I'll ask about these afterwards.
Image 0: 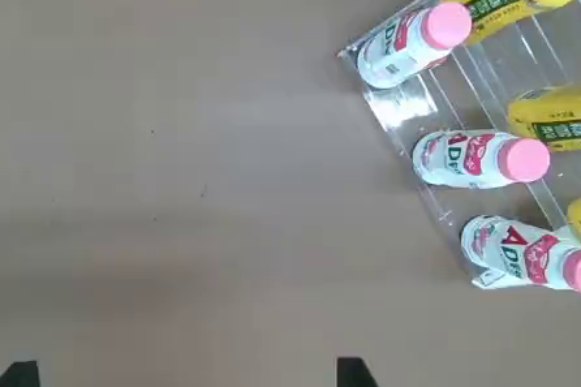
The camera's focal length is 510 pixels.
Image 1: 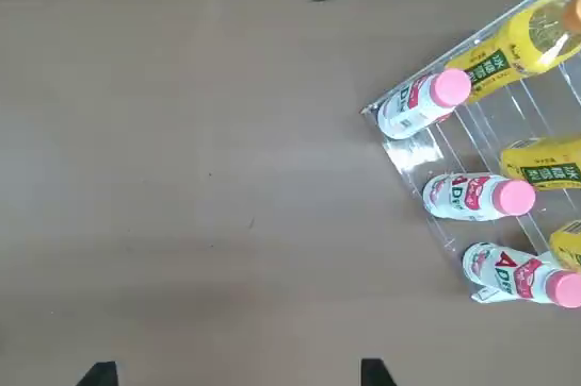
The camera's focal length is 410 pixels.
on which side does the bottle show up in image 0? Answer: right
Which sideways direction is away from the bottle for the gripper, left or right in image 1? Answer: left
